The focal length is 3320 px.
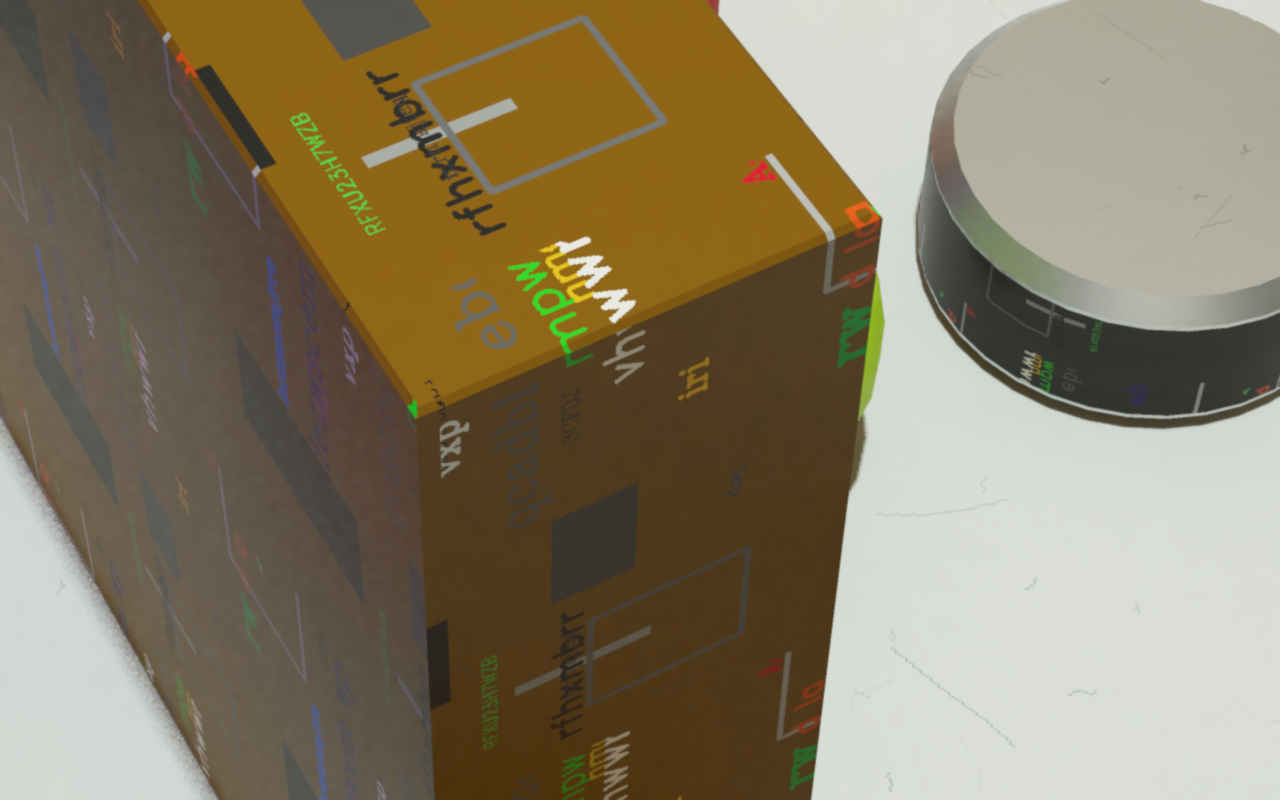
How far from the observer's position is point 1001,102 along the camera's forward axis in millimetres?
629

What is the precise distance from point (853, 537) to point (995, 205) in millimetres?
67

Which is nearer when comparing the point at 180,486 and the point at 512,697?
the point at 512,697

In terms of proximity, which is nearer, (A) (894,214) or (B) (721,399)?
(B) (721,399)

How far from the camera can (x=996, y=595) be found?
602mm

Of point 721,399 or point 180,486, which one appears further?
point 180,486

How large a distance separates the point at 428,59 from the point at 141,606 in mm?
195

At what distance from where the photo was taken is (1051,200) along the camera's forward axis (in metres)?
0.614

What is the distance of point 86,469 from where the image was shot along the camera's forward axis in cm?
56.1

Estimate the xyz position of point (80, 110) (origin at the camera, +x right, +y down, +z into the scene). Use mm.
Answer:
(-77, -40, 454)

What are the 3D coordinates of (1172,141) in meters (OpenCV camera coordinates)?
(0.100, -0.049, 0.624)

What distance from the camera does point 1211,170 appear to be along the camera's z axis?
0.620 m

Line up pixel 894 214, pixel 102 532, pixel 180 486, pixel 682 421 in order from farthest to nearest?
pixel 894 214
pixel 102 532
pixel 180 486
pixel 682 421

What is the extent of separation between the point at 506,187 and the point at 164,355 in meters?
0.101

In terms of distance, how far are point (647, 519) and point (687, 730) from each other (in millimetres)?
54

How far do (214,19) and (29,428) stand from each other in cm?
21.3

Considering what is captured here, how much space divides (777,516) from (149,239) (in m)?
0.095

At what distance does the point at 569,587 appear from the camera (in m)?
0.406

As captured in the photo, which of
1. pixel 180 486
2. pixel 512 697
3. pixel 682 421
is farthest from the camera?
pixel 180 486

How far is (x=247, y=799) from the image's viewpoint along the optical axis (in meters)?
0.547

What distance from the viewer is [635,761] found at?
44.8 cm

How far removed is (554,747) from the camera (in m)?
0.433

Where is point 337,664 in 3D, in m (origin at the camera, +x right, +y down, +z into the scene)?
(-0.041, 0.036, 0.446)
